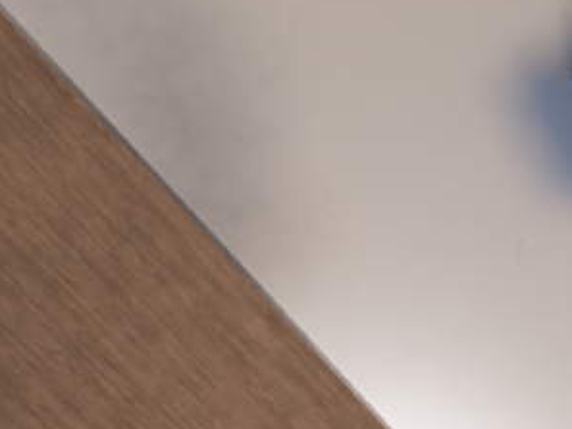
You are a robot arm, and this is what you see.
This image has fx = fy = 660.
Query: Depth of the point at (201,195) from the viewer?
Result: about 20 centimetres
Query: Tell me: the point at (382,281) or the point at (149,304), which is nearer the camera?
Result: the point at (382,281)
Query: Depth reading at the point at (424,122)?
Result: about 20 centimetres
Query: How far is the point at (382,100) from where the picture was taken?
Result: about 20 centimetres
